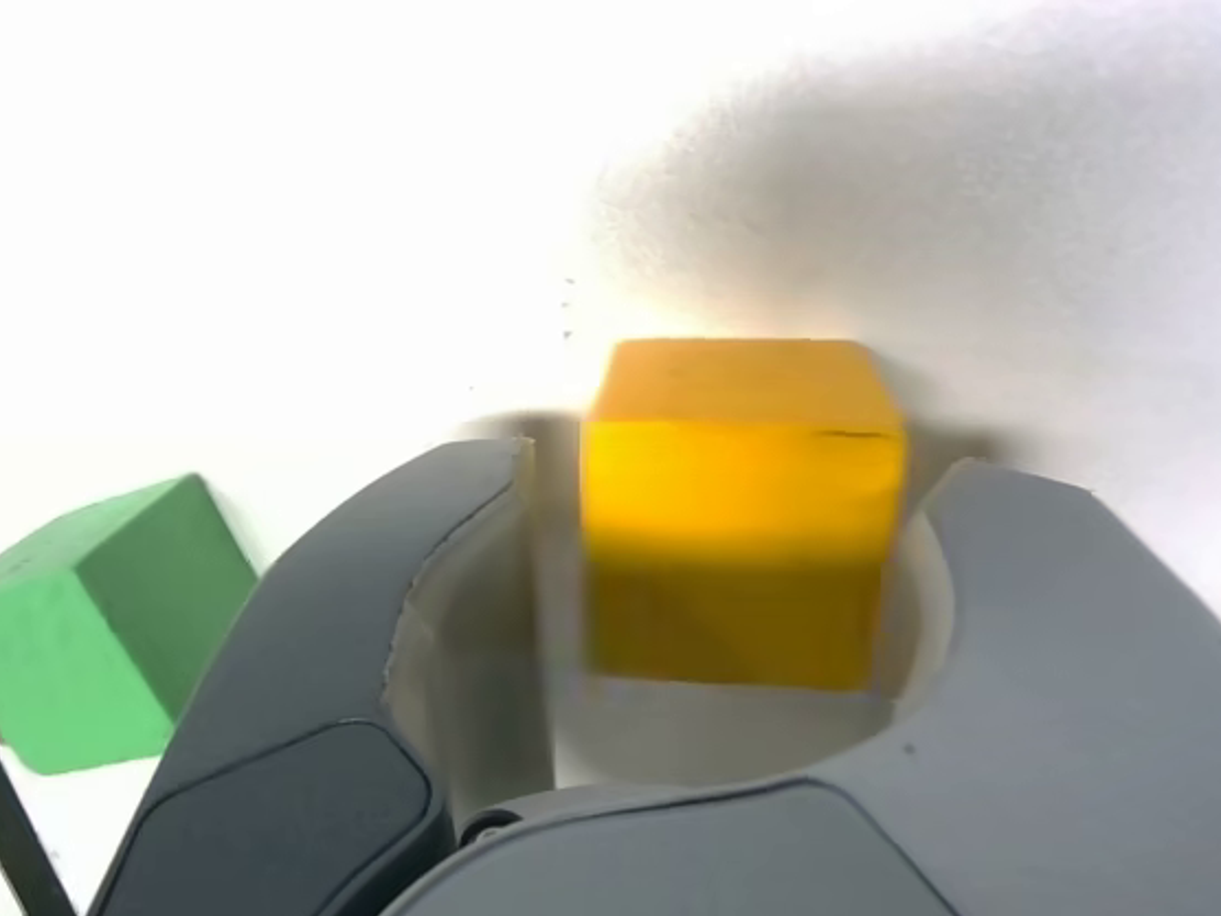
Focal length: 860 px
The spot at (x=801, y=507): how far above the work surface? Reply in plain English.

Its height is 4.7 cm.

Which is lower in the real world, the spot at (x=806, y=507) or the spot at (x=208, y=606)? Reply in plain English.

The spot at (x=208, y=606) is lower.

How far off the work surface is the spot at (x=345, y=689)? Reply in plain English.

It's 8.5 cm up.

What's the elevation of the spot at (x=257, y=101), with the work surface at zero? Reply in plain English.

Its height is 0.0 cm.

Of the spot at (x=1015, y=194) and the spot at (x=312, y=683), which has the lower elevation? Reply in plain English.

It's the spot at (x=1015, y=194).

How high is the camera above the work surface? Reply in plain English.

The camera is at 14.3 cm.

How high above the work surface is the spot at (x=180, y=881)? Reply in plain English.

Its height is 10.5 cm.

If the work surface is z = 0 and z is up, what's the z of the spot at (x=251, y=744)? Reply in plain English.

Its height is 9.2 cm.

